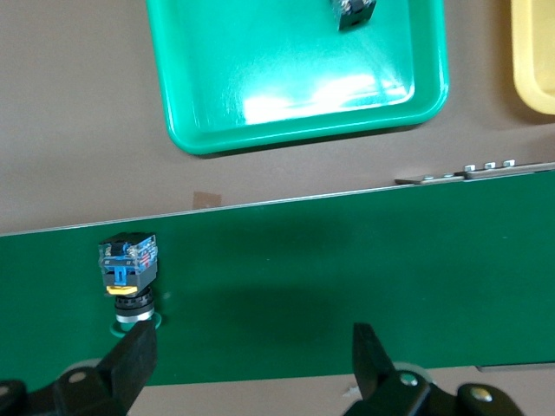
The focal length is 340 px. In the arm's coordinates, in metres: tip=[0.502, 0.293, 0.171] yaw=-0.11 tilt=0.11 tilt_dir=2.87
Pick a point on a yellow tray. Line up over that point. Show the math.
Yellow tray: at (532, 15)
Spot straight below the gripper: (279, 270)
Gap right in the image ≈ 0.214 m
Gap up in the image ≈ 0.212 m
Image right, in the arm's axes = (cos(yaw), sin(yaw)) = (cos(-0.11), sin(-0.11)) = (0.994, -0.110)
Image up, in the arm's axes = (-sin(yaw), cos(yaw)) = (0.110, 0.994)
Move = gap right × image right + gap up × image up = 0.214 × (0.994, -0.110) + 0.212 × (0.110, 0.994) = (0.236, 0.187) m
Goal = tip + move = (0.502, 0.293) + (0.236, 0.187) = (0.738, 0.480) m
Distance to move = √(0.236² + 0.187²) = 0.301 m
Already lined up (within 0.02 m)? 0.301 ≥ 0.02, so no
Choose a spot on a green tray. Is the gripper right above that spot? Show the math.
Green tray: at (255, 73)
Spot straight below the gripper: (279, 270)
Gap right in the image ≈ -0.029 m
Gap up in the image ≈ 0.174 m
Image right, in the arm's axes = (cos(yaw), sin(yaw)) = (cos(-0.11), sin(-0.11)) = (0.994, -0.110)
Image up, in the arm's axes = (-sin(yaw), cos(yaw)) = (0.110, 0.994)
Move = gap right × image right + gap up × image up = -0.029 × (0.994, -0.110) + 0.174 × (0.110, 0.994) = (-0.010, 0.176) m
Goal = tip + move = (0.502, 0.293) + (-0.010, 0.176) = (0.492, 0.469) m
Distance to move = √((-0.010)² + 0.176²) = 0.176 m
Lined up (within 0.02 m)? 0.176 ≥ 0.02, so no
